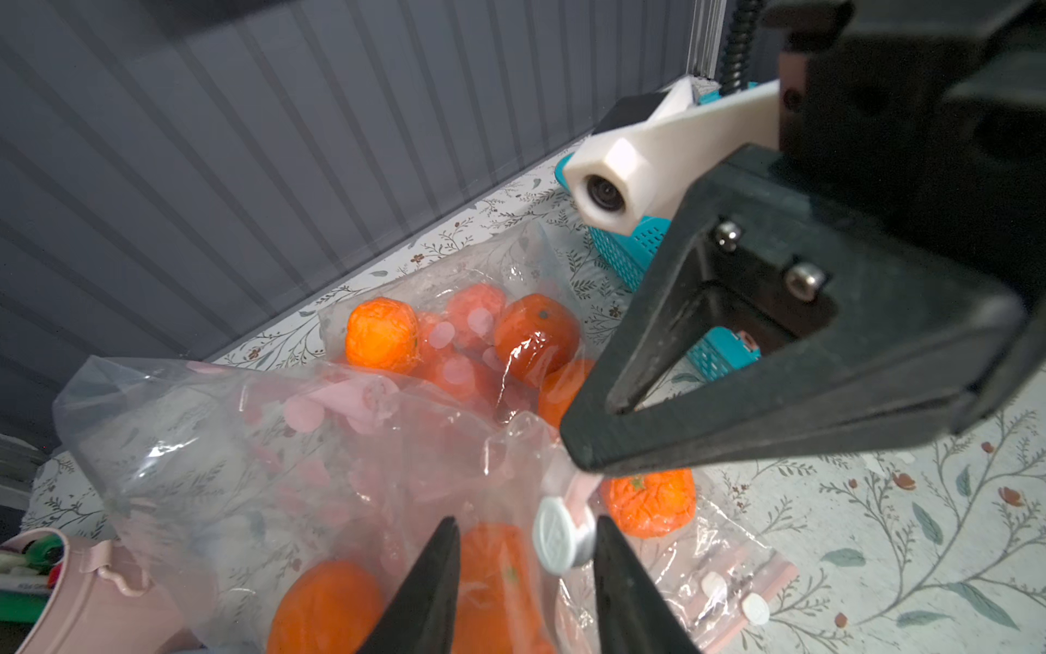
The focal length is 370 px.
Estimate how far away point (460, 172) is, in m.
0.58
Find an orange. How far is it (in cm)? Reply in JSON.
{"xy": [383, 321], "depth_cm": 28.6}
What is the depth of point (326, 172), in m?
0.48
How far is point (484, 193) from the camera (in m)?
0.61
